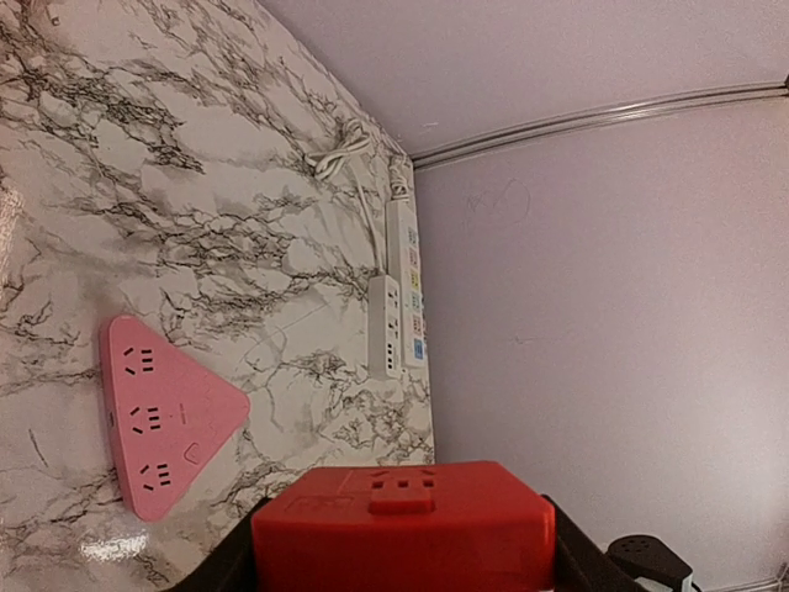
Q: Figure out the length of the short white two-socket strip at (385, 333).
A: approximately 6.2 inches
